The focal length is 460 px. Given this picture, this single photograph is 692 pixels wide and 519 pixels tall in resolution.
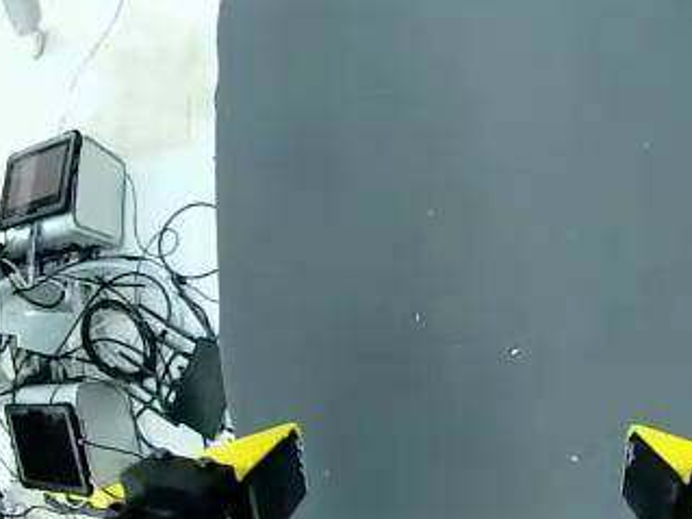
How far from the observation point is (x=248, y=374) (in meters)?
0.33

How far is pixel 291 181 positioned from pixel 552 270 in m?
0.21

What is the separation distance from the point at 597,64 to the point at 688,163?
0.403 feet

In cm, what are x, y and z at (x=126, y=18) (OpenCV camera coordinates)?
(-82.4, -81.3, 131.2)

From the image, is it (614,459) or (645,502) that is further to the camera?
(614,459)

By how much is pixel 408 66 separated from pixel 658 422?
35.8 centimetres

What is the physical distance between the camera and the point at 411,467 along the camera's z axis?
304 millimetres

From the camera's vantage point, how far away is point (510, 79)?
1.117 feet

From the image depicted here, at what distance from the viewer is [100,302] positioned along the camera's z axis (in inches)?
39.97

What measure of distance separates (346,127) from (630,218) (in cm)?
24.0

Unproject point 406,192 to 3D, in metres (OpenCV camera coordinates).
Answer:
(0.045, -0.050, 0.336)

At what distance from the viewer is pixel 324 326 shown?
0.33 meters

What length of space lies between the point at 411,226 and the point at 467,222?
0.137 feet

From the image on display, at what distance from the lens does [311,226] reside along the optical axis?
342 mm

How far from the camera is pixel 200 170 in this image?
1.11 metres

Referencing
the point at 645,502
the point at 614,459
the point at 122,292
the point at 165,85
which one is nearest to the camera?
the point at 645,502

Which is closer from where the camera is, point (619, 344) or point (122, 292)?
point (619, 344)

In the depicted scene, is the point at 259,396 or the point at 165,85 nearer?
the point at 259,396

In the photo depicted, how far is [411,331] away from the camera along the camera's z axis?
32.0cm

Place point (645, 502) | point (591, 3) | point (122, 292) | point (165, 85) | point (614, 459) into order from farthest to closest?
point (165, 85) > point (122, 292) > point (591, 3) > point (614, 459) > point (645, 502)

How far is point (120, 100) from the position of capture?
4.001 feet

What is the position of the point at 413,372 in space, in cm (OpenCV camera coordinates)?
(4.6, 8.0, 31.5)

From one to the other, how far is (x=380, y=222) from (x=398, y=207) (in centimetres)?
1.7
